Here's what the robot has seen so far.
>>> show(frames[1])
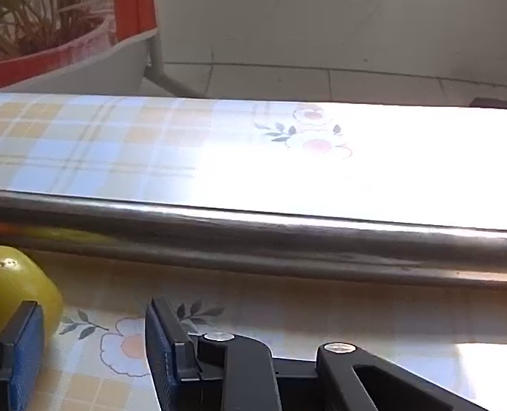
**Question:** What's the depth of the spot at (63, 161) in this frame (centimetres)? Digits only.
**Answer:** 31.8

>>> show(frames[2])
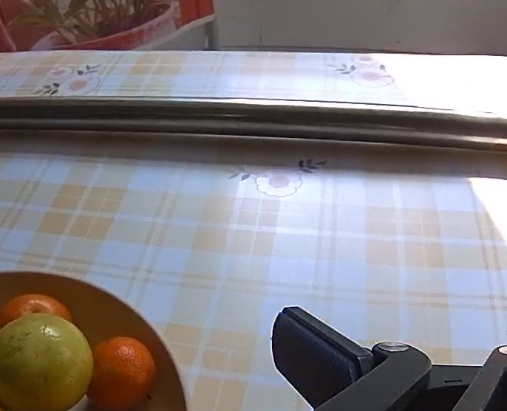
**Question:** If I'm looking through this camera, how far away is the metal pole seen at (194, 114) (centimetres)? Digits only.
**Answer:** 40.5

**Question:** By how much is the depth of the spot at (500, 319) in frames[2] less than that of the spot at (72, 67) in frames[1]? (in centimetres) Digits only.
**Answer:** 72.1

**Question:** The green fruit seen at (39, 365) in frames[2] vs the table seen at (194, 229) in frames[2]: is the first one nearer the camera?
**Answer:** Yep.

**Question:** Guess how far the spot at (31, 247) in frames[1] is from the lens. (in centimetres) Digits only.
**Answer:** 24.9

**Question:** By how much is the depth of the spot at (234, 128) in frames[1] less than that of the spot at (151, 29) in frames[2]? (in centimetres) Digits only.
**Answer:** 82.4

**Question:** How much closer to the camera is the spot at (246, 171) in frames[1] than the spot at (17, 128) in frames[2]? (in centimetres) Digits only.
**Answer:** 11.1

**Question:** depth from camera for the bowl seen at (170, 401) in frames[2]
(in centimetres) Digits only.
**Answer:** 24.0

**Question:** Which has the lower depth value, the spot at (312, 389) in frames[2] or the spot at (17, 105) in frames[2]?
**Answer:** spot at (312, 389) in frames[2]

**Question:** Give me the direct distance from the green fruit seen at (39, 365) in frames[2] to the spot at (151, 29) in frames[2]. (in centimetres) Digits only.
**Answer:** 107.5

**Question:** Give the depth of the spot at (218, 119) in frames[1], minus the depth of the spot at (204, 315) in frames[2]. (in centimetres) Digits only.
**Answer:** 5.6

